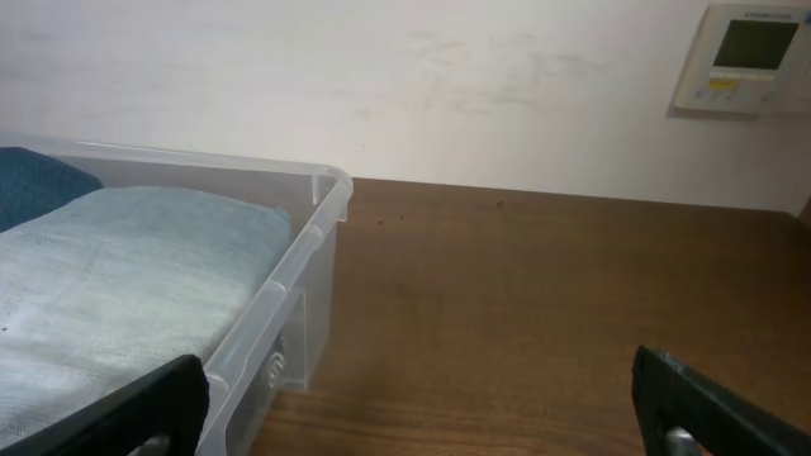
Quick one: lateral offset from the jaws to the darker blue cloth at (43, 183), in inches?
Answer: 9.8in to the left
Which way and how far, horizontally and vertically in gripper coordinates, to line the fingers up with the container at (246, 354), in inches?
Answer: 2.4in to the left, 1.6in down
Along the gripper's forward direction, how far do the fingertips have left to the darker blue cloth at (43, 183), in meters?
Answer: around 0.195m
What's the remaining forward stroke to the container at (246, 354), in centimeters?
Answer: around 5.3cm
